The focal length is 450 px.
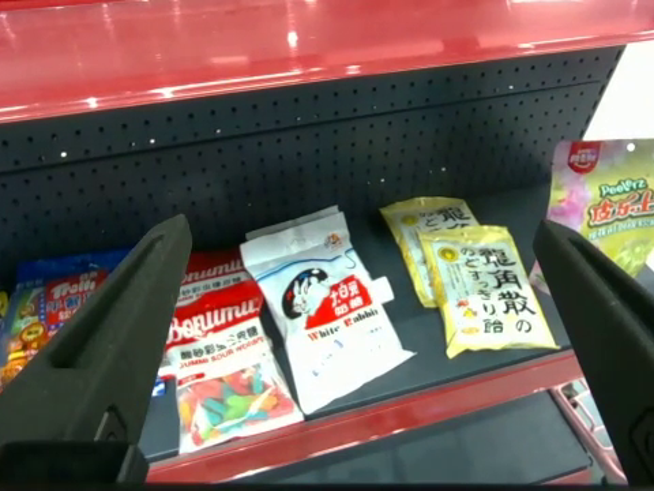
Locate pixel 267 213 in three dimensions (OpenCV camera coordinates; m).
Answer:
(-0.084, -0.044, 0.630)

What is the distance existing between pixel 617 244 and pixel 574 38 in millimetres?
412

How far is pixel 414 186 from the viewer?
2.208ft

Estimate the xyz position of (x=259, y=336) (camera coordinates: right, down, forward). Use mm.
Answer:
(-73, 99, 481)

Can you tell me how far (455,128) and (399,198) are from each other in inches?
5.03

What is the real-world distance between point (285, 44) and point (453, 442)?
2.754 feet

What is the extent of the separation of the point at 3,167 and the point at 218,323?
0.971 feet

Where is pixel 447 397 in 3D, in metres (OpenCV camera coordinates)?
(0.136, 0.172, 0.497)

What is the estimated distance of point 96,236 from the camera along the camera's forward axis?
57.9 centimetres

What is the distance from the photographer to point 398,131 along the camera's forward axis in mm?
604

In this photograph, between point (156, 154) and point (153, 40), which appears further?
point (156, 154)

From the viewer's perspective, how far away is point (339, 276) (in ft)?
1.758

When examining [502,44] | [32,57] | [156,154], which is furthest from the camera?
[156,154]

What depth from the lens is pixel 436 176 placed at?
67.3 cm

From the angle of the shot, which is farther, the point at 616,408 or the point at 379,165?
the point at 379,165

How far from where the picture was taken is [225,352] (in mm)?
479

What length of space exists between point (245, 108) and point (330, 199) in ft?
0.601

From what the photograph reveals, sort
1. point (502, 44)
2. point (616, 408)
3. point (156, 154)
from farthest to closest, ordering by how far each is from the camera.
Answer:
point (156, 154) → point (502, 44) → point (616, 408)

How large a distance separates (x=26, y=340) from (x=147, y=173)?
0.232 m

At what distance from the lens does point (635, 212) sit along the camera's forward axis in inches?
19.76

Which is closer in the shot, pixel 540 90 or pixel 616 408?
pixel 616 408

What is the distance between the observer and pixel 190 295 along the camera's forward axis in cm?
54.9

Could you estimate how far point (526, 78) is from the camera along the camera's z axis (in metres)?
0.604
